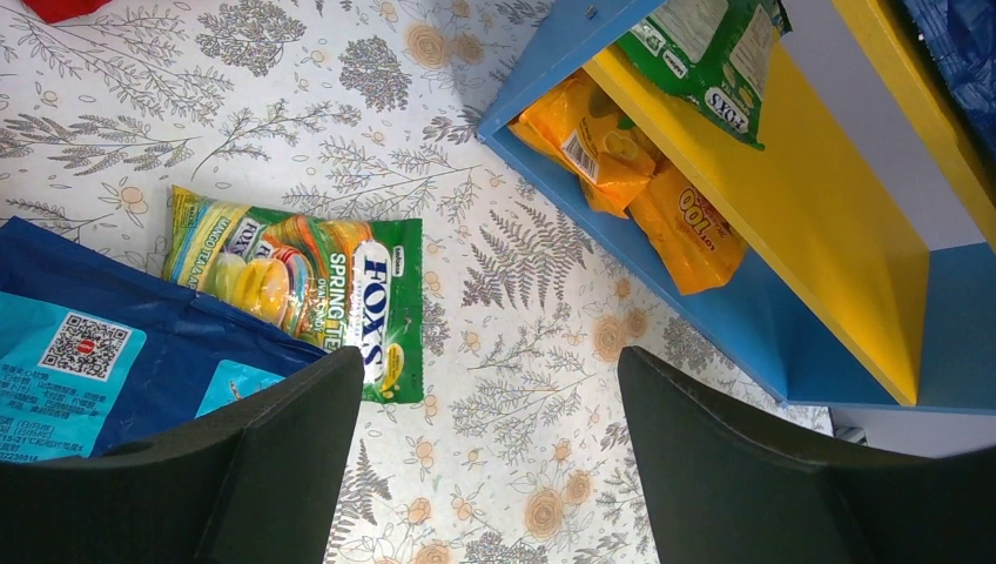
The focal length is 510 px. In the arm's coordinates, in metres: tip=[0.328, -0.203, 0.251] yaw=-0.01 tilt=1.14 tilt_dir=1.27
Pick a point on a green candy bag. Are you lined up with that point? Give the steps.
Green candy bag: at (323, 275)
Spot straight below the gripper: (312, 367)
Error right in the picture: about -0.004 m
Error up in the picture: about 0.059 m
Picture right, in the arm's axes = (cos(yaw), sin(yaw)) = (cos(-0.01), sin(-0.01)) = (1.000, -0.010)
Picture up, in the arm's axes = (-sin(yaw), cos(yaw)) = (0.010, 1.000)
Move = error right * picture right + error up * picture up = -0.004 * (1.000, -0.010) + 0.059 * (0.010, 1.000) = (-0.003, 0.059) m
New position = tip + move = (0.328, -0.203) + (-0.003, 0.059) = (0.325, -0.144) m
Length of the move = sqrt((-0.003)^2 + 0.059^2) = 0.059 m
Lined up (within 0.02 m)? 0.059 >= 0.02, so no
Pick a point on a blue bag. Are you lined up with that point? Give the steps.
Blue bag: at (129, 353)
Spot straight below the gripper: (312, 367)
Error right in the picture: about -0.101 m
Error up in the picture: about 0.004 m
Picture right, in the arm's axes = (cos(yaw), sin(yaw)) = (cos(-0.01), sin(-0.01)) = (1.000, -0.010)
Picture up, in the arm's axes = (-sin(yaw), cos(yaw)) = (0.010, 1.000)
Move = error right * picture right + error up * picture up = -0.101 * (1.000, -0.010) + 0.004 * (0.010, 1.000) = (-0.101, 0.005) m
New position = tip + move = (0.328, -0.203) + (-0.101, 0.005) = (0.227, -0.198) m
Length of the move = sqrt((-0.101)^2 + 0.005^2) = 0.101 m
Lined up (within 0.02 m)? 0.101 >= 0.02, so no
